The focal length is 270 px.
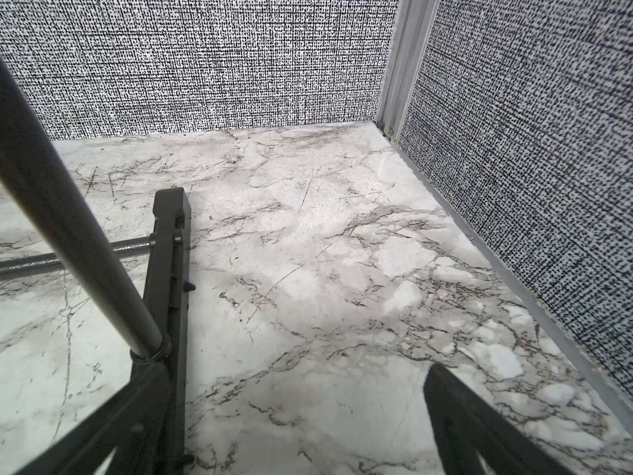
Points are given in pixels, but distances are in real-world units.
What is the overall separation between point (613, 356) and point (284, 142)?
1.278 feet

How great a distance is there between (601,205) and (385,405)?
234 millimetres

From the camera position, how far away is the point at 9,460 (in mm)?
132

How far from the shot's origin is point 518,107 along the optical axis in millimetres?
286

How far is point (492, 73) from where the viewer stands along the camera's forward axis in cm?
30.6

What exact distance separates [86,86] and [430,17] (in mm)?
485

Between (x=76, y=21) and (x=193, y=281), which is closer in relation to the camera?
(x=193, y=281)

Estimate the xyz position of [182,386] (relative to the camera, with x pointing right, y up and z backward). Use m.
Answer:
(-0.082, -0.084, -0.157)

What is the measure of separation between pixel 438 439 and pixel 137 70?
47.5 cm

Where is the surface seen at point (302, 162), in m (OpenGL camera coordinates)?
(-0.020, 0.093, -0.350)

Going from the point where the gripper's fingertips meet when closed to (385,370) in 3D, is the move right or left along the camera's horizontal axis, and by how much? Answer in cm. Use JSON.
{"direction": "right", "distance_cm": 5.2}

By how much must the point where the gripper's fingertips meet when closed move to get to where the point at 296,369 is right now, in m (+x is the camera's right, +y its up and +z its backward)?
(-0.008, -0.033, -0.081)

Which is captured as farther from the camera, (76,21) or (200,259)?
(76,21)

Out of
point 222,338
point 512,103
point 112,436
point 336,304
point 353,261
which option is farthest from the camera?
point 512,103

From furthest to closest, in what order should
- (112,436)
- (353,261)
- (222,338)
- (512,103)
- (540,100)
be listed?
(512,103) → (540,100) → (353,261) → (222,338) → (112,436)

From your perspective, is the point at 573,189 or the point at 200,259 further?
the point at 573,189

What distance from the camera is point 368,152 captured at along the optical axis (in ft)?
1.23

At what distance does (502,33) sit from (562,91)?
0.09m

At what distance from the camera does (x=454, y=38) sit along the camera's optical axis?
1.133ft

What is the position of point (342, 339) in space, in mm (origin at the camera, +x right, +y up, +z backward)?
(17, -68, -194)

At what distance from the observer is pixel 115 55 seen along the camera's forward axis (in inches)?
13.03

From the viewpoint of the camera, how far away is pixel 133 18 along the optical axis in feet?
1.03

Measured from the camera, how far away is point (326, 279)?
22.7 centimetres

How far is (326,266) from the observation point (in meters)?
0.24

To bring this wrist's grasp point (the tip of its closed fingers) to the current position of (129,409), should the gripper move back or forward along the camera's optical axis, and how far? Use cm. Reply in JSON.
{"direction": "back", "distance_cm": 2.6}

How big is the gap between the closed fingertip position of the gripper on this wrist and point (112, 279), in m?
0.09

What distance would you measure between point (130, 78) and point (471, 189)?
0.48 metres
